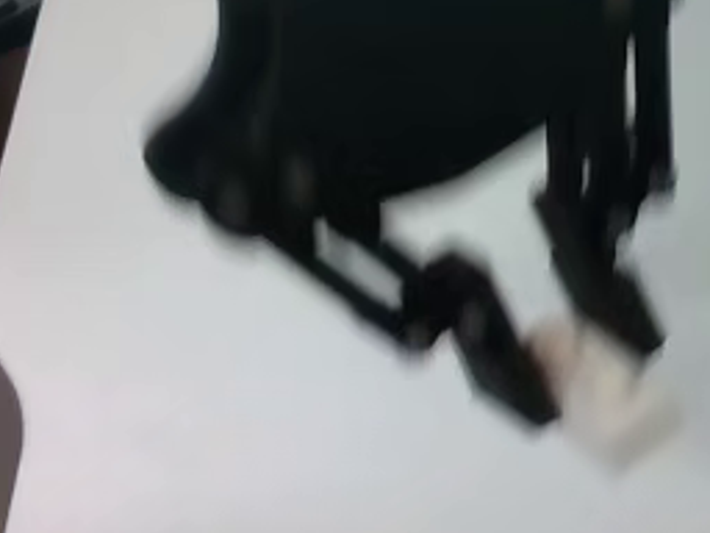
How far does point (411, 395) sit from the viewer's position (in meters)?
0.395

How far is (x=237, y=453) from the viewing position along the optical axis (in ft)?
1.307

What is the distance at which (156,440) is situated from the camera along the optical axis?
40.8 centimetres

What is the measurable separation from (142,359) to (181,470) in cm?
3.9

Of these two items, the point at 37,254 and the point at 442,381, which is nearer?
the point at 442,381

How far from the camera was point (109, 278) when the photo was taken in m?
0.451

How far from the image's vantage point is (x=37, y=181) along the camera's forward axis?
48.6cm

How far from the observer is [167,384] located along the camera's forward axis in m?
0.420

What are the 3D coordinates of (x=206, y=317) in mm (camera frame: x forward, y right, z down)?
(431, -37, 13)

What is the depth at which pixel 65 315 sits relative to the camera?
44.6 cm

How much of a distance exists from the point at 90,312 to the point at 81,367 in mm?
18

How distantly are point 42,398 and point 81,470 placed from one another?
28 mm

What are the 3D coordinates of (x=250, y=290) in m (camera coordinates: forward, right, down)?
(0.434, -0.026, 0.006)

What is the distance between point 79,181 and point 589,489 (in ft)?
0.613

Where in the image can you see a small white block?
(628, 403)

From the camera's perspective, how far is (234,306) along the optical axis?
1.416ft
